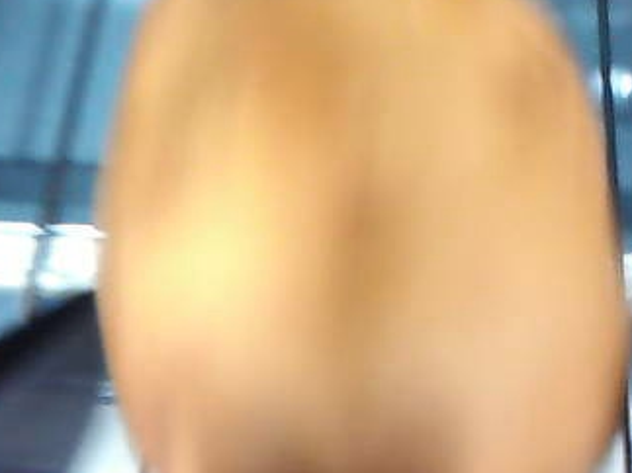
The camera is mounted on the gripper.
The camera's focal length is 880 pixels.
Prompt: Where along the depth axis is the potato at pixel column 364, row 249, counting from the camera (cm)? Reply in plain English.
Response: Roughly 8.2 cm from the viewpoint.

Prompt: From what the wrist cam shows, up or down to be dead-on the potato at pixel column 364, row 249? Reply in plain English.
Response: Move the hand up.

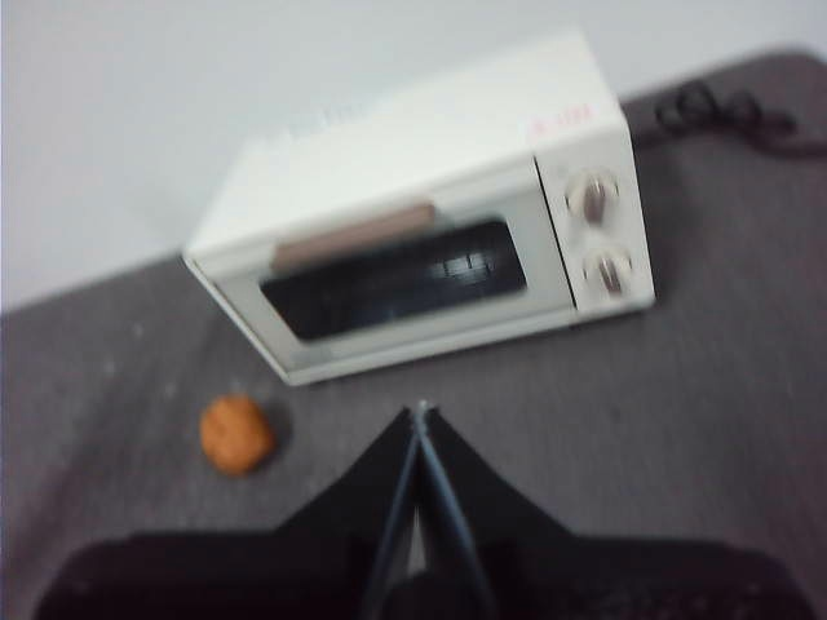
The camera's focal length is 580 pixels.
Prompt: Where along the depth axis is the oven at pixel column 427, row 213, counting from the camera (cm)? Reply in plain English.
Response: Roughly 42.3 cm from the viewpoint.

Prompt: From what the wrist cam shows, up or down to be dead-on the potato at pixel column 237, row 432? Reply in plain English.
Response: Move the hand down.

